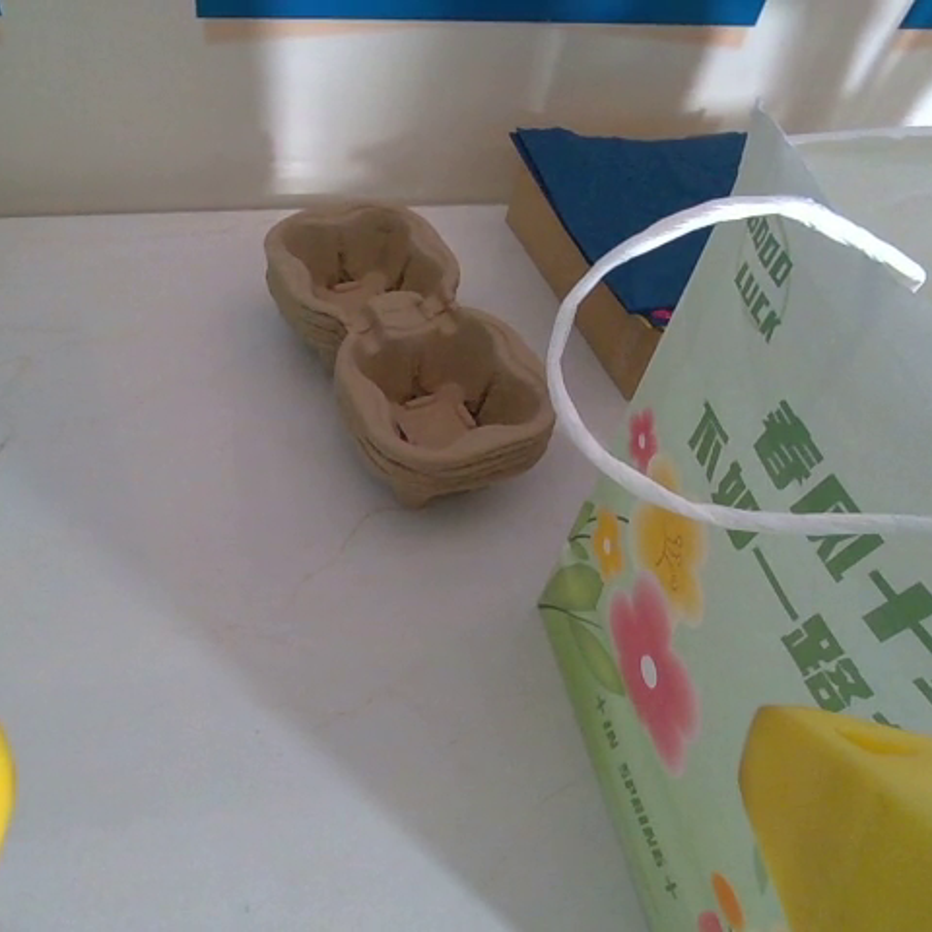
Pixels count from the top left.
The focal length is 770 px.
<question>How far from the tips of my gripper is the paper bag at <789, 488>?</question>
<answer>14.1cm</answer>
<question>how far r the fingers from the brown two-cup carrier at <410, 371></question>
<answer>34.8cm</answer>
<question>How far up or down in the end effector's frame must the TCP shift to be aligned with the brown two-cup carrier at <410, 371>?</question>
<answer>down 6.7cm</answer>
